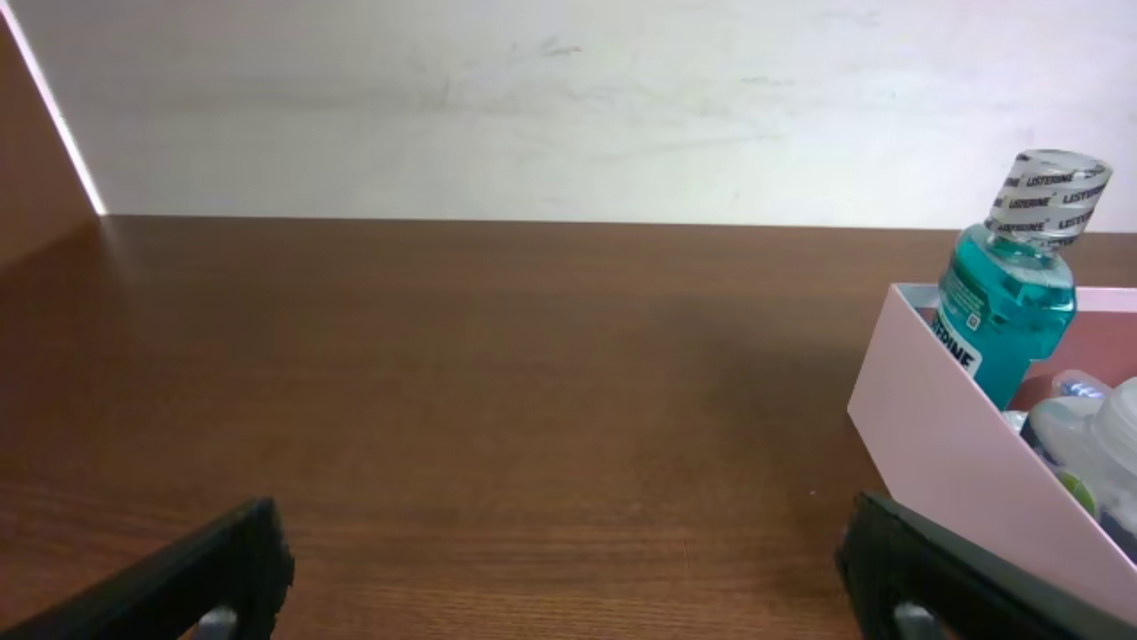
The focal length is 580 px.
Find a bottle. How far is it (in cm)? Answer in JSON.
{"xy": [1008, 301], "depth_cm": 23.8}
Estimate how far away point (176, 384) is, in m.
0.390
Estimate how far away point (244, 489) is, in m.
0.314
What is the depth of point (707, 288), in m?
0.501
